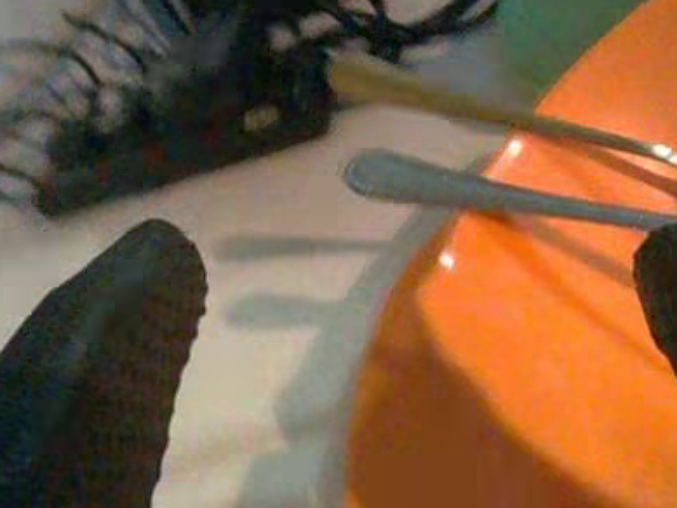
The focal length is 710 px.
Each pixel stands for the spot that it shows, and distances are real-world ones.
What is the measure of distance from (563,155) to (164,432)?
165 mm

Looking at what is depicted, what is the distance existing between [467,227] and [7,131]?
466 mm

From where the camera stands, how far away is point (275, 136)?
42.2 centimetres

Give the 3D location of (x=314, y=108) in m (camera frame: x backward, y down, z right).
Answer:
(-0.408, -0.084, -0.014)

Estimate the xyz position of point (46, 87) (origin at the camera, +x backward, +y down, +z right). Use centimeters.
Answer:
(-57.8, -13.5, -23.8)

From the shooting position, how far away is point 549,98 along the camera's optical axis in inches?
8.92

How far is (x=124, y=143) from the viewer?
0.46 meters

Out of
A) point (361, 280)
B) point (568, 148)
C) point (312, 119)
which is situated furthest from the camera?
point (312, 119)

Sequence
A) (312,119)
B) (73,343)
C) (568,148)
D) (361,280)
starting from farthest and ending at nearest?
(312,119) → (361,280) → (568,148) → (73,343)

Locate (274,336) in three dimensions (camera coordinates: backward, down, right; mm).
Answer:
(-309, 35, -27)

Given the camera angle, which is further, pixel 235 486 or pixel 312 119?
pixel 312 119

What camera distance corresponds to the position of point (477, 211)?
193 millimetres

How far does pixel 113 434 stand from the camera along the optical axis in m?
0.07

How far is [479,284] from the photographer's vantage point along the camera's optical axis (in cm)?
18.1

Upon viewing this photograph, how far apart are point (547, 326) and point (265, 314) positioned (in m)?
0.17

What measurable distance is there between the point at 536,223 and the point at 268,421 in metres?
0.14

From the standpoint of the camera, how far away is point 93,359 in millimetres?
72

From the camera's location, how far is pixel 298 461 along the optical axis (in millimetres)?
254

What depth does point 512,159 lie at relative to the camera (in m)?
0.21

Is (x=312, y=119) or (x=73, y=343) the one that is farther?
(x=312, y=119)

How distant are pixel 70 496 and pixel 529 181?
0.568 feet

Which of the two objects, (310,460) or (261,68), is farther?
(261,68)

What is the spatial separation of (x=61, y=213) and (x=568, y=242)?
40.2 centimetres
